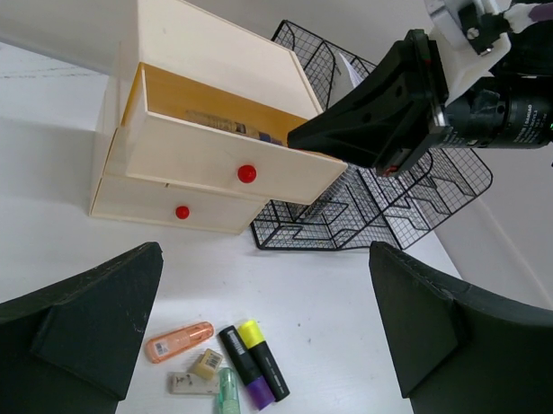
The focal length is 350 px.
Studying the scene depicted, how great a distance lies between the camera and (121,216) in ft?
1.546

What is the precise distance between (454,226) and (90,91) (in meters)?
0.897

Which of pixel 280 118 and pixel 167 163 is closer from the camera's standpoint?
pixel 167 163

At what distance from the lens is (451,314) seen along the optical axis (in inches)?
3.15

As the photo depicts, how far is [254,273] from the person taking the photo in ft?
1.790

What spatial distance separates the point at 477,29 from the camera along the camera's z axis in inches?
7.53

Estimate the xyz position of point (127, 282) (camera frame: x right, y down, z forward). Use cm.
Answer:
(-5.0, 2.5, 11.8)

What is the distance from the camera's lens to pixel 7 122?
0.476 meters

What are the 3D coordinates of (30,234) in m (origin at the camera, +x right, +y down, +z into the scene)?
(-0.285, 0.032, 0.403)

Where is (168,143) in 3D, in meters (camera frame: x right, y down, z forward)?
(-0.093, -0.055, 0.305)

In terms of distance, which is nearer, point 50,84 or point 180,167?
point 180,167

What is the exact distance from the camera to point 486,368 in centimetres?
6.7

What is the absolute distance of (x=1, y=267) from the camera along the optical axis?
36.8 cm

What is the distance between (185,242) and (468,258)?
73.4 cm

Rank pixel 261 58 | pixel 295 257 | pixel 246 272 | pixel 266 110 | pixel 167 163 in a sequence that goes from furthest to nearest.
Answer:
pixel 295 257 > pixel 246 272 > pixel 261 58 > pixel 266 110 > pixel 167 163

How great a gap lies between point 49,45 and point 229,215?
17.19 inches

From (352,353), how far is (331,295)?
0.098 meters

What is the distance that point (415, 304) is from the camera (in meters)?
0.101

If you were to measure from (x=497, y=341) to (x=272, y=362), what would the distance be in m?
0.430

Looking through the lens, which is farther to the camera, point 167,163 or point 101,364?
point 167,163

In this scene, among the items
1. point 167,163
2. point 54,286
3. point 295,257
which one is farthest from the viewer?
point 295,257

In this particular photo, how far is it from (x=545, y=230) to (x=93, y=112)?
3.060 ft

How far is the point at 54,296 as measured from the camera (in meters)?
0.087
